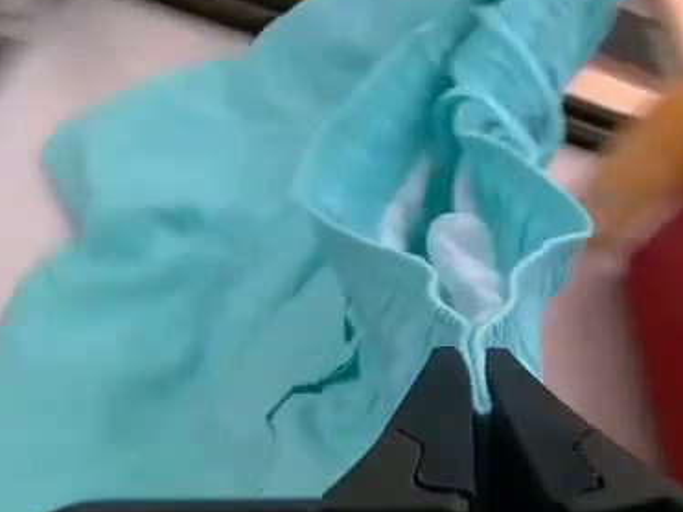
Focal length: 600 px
Prompt: Find the real distance, not the image one, between the spot at (x=48, y=100) and the spot at (x=170, y=332).
Response: 245 millimetres.

Prompt: Please identify which of the spot at (x=586, y=131) and the spot at (x=170, y=332) is nearest the camera.
Response: The spot at (x=170, y=332).

Prompt: Please tell me the depth of the spot at (x=617, y=262) as seen from the camera.
Response: 591 millimetres.

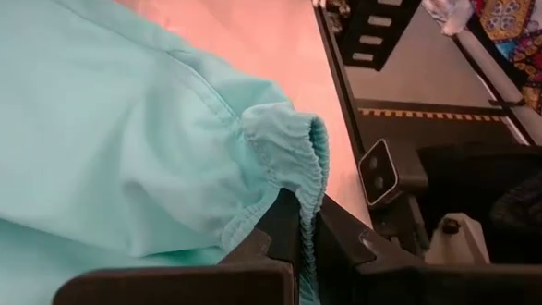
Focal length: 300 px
Prompt: Find the real distance, not the image one, between the spot at (x=385, y=11) and the spot at (x=517, y=60).
Response: 2060 millimetres.

Prompt: Please identify which of the spot at (x=78, y=38) and the spot at (x=518, y=53) is nearest the camera.
Response: The spot at (x=78, y=38).

Prompt: Please tell me the depth of the spot at (x=517, y=60) as seen from the camera.
Response: 1993 millimetres.

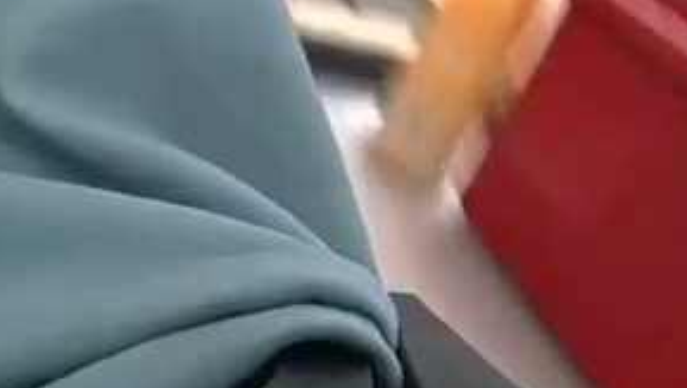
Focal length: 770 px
Prompt: Find the real distance, not the image one, between the spot at (x=410, y=108) and the spot at (x=540, y=327).
Response: 191 millimetres.

Prompt: Please identify which of the spot at (x=367, y=89) and the spot at (x=474, y=132) is nearest the camera.
Response: The spot at (x=474, y=132).

Prompt: Please tell me the depth of the spot at (x=540, y=327) as seen from the camera.
Response: 547 millimetres.

